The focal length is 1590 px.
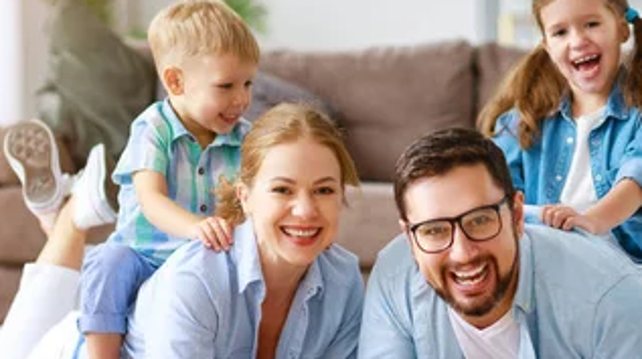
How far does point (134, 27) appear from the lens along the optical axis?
7.61m

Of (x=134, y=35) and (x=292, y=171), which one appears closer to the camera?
(x=292, y=171)

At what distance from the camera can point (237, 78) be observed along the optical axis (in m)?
2.56

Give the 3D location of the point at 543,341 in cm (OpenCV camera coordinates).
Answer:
(30, 22, 216)

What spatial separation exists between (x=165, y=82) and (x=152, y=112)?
54 mm

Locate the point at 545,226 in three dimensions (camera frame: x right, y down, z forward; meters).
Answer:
(0.33, 0.07, 2.31)

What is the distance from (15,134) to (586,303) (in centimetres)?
139

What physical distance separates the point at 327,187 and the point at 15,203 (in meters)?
1.98

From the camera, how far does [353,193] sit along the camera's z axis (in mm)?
3836

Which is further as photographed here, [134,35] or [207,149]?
[134,35]

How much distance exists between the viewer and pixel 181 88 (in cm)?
261

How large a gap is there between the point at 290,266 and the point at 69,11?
8.12 feet

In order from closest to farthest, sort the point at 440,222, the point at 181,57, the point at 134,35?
the point at 440,222 → the point at 181,57 → the point at 134,35

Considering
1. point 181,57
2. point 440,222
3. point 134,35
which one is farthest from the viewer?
point 134,35

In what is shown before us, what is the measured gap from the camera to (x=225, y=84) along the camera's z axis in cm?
255

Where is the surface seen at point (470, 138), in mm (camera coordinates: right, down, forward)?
(199, -54, 2114)

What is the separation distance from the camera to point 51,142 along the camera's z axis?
3109mm

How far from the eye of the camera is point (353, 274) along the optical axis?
241cm

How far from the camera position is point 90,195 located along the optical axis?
279 cm

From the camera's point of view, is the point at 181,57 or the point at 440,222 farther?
the point at 181,57

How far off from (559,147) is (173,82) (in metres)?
0.66

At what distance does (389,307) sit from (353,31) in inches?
216

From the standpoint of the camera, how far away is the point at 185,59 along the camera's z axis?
8.43ft
